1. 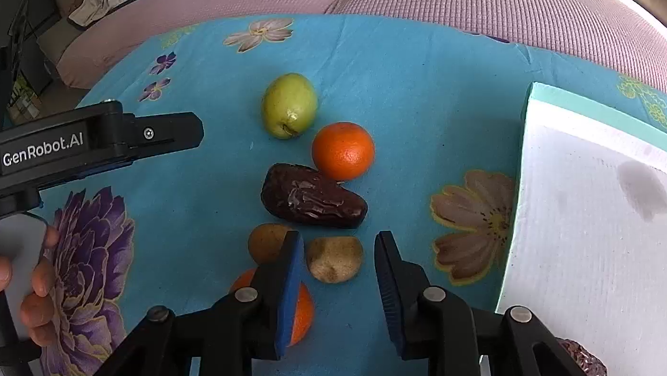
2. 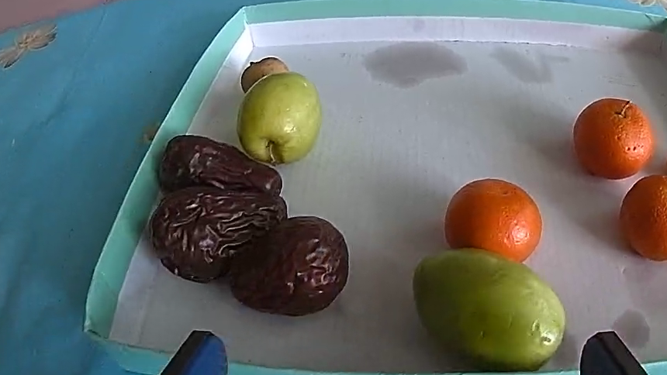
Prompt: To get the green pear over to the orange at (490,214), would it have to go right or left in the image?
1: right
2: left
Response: 1

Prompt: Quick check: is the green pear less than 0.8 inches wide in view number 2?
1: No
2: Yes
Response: 1

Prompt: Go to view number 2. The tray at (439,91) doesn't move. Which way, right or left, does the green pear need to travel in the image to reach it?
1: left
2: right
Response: 2

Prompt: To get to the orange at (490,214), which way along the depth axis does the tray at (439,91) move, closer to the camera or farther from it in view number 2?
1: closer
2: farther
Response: 1

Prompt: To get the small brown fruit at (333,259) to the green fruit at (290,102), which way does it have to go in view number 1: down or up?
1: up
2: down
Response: 1

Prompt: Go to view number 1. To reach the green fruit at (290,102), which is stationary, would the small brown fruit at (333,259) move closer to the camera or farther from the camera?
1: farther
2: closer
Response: 1

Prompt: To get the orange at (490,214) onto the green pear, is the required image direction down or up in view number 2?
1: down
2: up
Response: 2

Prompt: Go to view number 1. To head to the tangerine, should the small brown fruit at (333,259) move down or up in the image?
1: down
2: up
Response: 2

